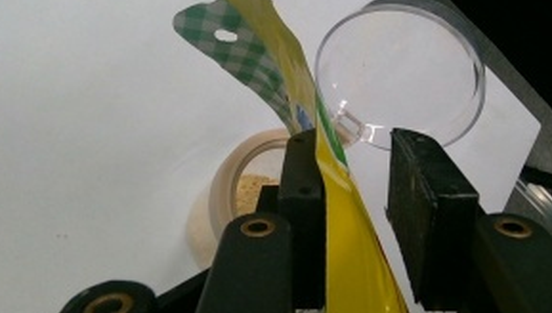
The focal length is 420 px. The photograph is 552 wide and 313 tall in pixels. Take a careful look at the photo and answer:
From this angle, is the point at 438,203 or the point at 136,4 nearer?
the point at 438,203

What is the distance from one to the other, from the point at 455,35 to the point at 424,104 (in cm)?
4.0

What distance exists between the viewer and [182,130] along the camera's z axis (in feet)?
0.988

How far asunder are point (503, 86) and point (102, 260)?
0.421 metres

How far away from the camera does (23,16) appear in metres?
0.290

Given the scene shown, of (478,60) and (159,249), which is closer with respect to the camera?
(478,60)

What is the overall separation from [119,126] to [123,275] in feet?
0.318

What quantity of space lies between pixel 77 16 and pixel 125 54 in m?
0.040

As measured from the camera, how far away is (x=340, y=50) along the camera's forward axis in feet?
0.633

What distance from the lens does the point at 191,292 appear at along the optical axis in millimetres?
74

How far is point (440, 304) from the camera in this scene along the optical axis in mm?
82

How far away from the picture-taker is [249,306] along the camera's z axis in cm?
5.7

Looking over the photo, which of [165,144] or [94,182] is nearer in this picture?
[94,182]

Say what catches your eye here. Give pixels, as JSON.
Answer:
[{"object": "paper cup", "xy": [239, 189]}, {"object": "clear plastic lid", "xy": [400, 73]}, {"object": "yellow snack pouch", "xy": [333, 216]}]

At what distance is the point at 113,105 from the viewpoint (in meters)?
0.291

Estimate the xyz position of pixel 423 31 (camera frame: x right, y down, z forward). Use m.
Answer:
(0.063, -0.054, 0.172)

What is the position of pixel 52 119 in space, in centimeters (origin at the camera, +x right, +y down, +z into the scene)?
(-14.0, -2.3, 27.5)

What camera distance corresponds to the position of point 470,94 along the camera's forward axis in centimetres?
17.8
